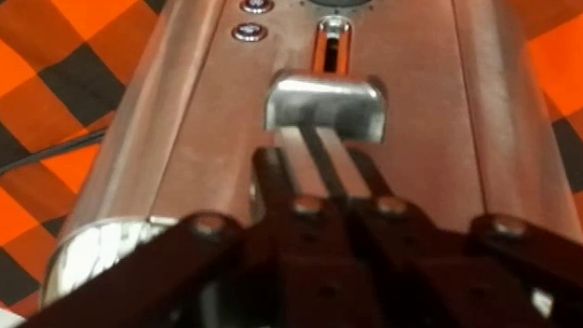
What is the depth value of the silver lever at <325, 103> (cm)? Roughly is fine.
Approximately 17 cm.
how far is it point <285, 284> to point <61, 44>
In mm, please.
It's about 269 mm.
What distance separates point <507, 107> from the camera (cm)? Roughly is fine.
It's about 22 cm away.
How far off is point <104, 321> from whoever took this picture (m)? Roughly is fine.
Approximately 0.10 m.
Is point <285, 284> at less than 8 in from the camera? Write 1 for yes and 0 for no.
1
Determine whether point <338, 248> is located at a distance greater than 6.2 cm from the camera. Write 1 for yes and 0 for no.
1
